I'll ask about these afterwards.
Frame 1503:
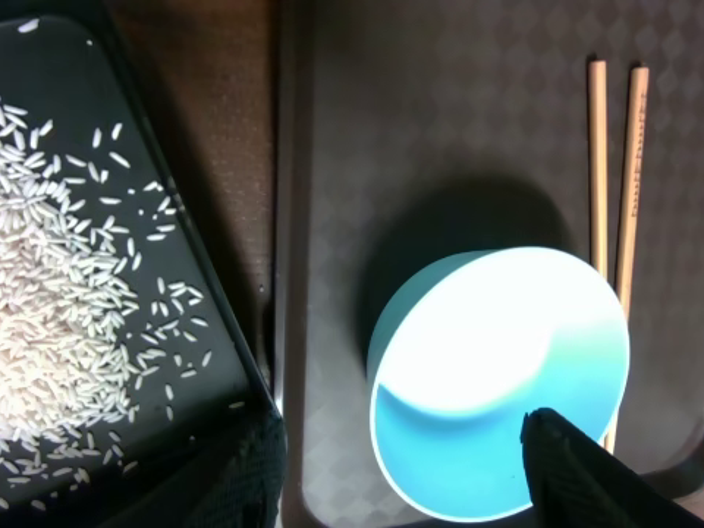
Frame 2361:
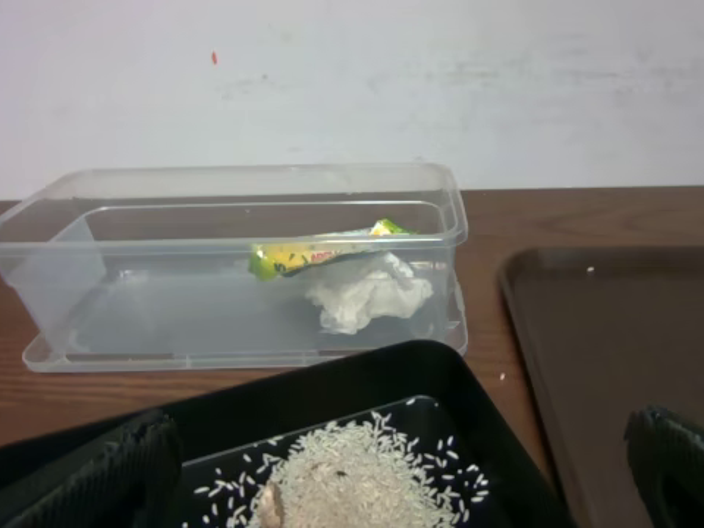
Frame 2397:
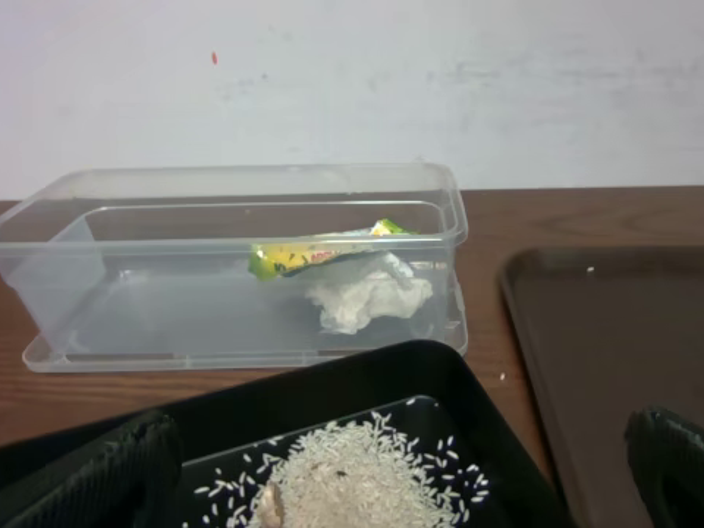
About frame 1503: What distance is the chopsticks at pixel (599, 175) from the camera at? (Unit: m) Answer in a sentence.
I'd estimate 0.226 metres.
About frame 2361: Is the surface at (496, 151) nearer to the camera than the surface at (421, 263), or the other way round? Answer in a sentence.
The surface at (421, 263) is closest.
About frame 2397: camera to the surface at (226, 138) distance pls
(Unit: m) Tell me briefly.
0.580 metres, roughly.
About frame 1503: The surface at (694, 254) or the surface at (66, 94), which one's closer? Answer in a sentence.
The surface at (66, 94) is closest.
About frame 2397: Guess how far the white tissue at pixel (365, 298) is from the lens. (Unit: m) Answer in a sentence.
The depth is 0.344 metres.
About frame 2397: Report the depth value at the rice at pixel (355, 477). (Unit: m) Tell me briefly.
Somewhere near 0.263 metres.
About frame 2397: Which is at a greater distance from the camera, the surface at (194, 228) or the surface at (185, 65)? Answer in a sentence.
It's the surface at (185, 65).
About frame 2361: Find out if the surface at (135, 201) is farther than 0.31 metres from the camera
Yes.
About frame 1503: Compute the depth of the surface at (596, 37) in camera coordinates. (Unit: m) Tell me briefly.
Roughly 0.212 metres.
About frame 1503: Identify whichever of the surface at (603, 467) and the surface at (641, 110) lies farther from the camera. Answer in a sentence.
That would be the surface at (641, 110).
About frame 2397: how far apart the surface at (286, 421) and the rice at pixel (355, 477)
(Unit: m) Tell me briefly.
Looks like 0.057 metres.
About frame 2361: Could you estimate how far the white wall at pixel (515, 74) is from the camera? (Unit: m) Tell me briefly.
Approximately 0.519 metres.
